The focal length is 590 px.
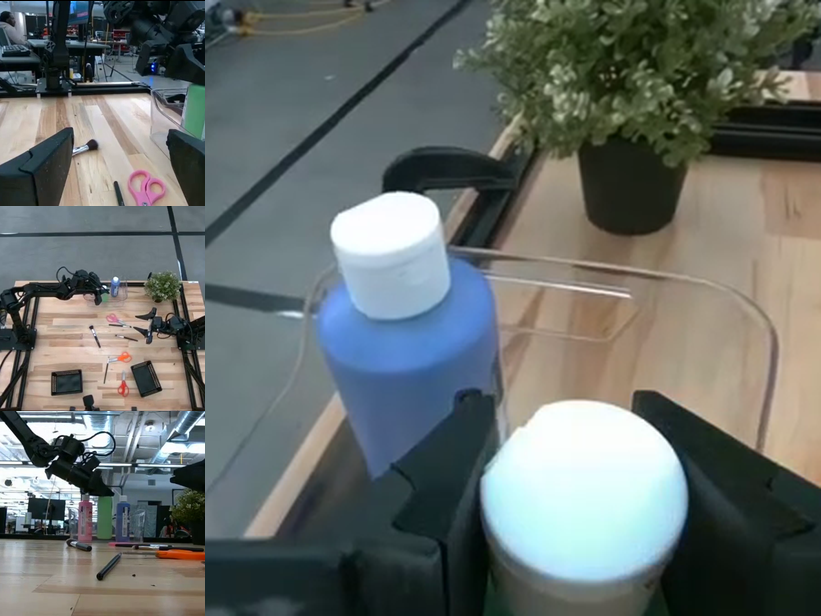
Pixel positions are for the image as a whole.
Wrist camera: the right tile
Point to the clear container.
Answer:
(732, 338)

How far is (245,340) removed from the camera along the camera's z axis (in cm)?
156.0

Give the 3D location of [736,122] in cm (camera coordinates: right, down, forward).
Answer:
(18.4, -15.2, 48.6)

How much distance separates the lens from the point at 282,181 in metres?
2.181

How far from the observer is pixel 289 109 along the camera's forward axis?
266.4 centimetres

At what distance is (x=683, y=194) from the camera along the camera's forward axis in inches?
17.54

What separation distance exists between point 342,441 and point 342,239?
16.0cm

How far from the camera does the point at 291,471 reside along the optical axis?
0.267 meters

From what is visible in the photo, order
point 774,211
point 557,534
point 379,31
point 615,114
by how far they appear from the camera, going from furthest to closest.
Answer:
1. point 379,31
2. point 774,211
3. point 615,114
4. point 557,534

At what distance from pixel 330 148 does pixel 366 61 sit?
96.0 cm

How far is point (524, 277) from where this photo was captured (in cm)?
38.5

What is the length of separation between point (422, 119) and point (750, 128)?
2180 mm

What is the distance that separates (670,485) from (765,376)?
0.261 m

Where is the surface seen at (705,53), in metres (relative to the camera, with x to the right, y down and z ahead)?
(0.095, -0.126, 0.292)

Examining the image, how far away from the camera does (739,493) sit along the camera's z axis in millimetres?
67

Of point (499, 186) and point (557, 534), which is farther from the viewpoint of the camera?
point (499, 186)

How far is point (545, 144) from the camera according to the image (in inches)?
12.57

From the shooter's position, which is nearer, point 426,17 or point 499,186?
point 499,186
